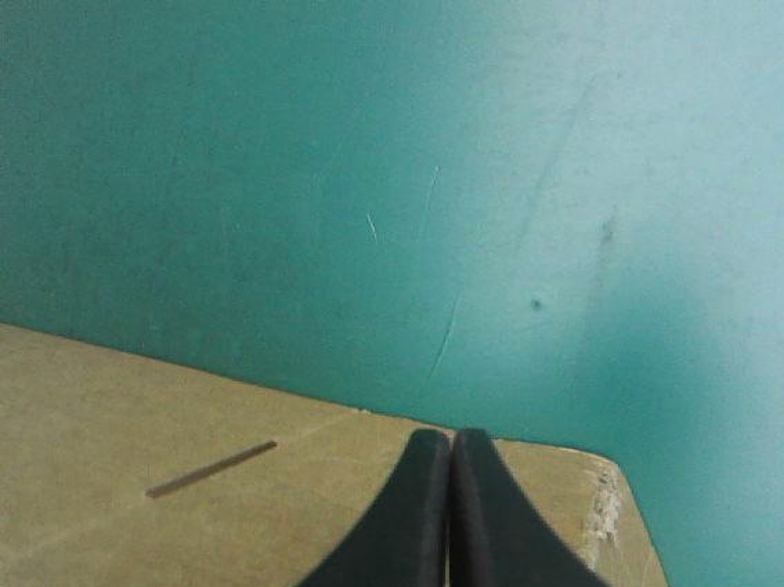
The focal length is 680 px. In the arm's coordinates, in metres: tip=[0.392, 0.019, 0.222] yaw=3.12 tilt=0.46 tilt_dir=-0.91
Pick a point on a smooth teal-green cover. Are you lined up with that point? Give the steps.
Smooth teal-green cover: pixel (560, 221)
Going straight down, the gripper lands at: (556, 381)
Error right in the picture ≈ 0.001 m
Error up in the picture ≈ 0.061 m
Picture right, in the arm's axes = (cos(yaw), sin(yaw)) = (cos(3.12), sin(3.12)) = (-1.000, 0.022)
Picture up, in the arm's axes = (-sin(yaw), cos(yaw)) = (-0.022, -1.000)
Move = error right × picture right + error up × picture up = 0.001 × (-1.000, 0.022) + 0.061 × (-0.022, -1.000) = (-0.002, -0.061) m
New position = tip + move = (0.392, 0.019) + (-0.002, -0.061) = (0.390, -0.042) m
Distance to move = √((-0.002)² + (-0.061)²) = 0.061 m
Lined up (within 0.02 m)? 0.061 ≥ 0.02, so no
